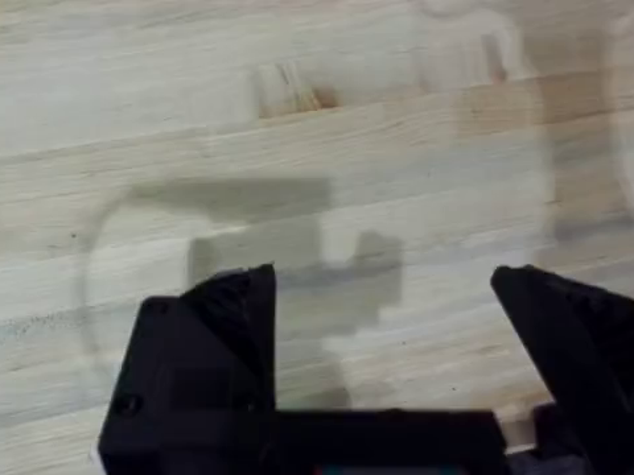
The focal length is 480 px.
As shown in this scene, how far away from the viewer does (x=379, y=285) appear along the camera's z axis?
0.456 m

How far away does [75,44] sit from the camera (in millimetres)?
396

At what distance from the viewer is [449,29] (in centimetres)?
45.9

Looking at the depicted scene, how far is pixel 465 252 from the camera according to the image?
0.471 meters

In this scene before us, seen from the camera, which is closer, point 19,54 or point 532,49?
point 19,54

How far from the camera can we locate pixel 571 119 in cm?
48.6

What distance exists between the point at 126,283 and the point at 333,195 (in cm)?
20.2

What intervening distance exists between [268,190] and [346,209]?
2.91 inches

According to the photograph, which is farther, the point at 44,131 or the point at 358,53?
the point at 358,53

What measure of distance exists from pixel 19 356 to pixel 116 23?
0.990 feet

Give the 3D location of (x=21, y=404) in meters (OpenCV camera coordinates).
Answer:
(-0.259, 0.147, 0.400)

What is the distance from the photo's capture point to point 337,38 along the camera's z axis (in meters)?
0.439

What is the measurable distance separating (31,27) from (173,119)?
139 mm

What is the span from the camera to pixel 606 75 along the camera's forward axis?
0.491 meters

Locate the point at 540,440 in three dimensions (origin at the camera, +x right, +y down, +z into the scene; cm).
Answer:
(21.8, 19.9, 48.9)

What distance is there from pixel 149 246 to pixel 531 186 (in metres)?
0.363

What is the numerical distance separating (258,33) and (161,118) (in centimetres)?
11.4

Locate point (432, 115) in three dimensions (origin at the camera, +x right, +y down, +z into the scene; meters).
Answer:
(0.106, -0.113, 0.459)

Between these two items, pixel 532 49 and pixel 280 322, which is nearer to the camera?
pixel 280 322

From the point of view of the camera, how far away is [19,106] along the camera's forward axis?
0.389m

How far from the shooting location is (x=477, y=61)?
46.5 centimetres
